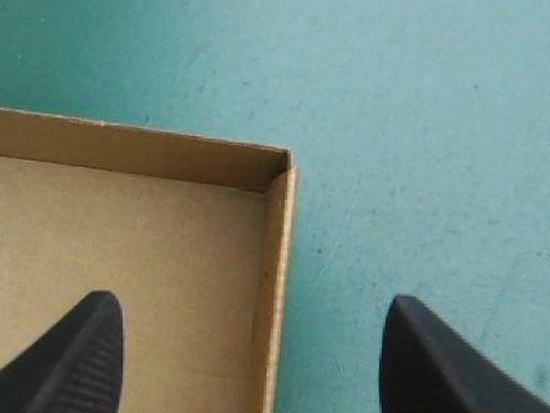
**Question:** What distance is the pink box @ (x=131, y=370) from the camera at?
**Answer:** I can't tell, because I don't see any pink box.

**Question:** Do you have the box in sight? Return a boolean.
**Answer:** True

